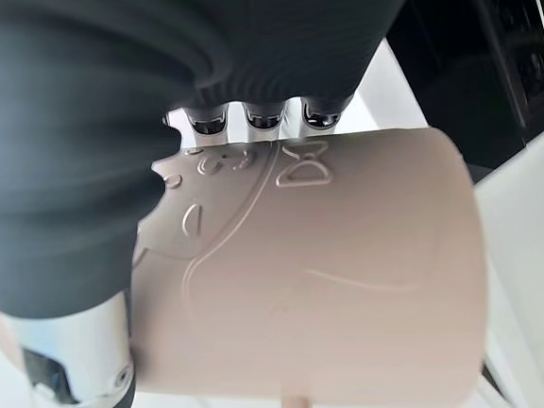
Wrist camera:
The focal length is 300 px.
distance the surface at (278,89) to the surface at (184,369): 3.2 in
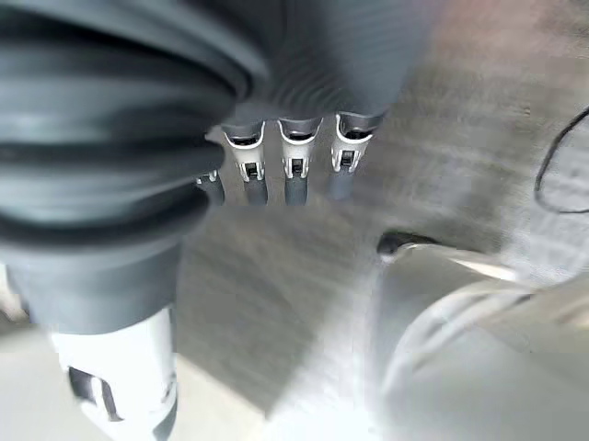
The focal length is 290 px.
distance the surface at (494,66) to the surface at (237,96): 23.5 in
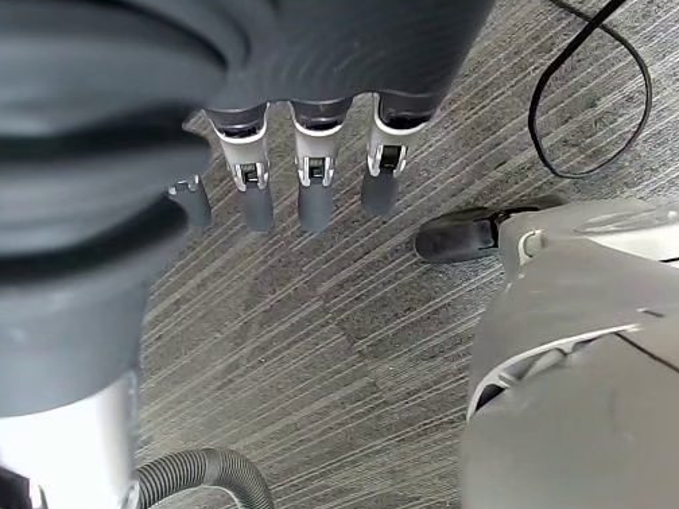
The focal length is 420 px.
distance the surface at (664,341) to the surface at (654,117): 21.2 in
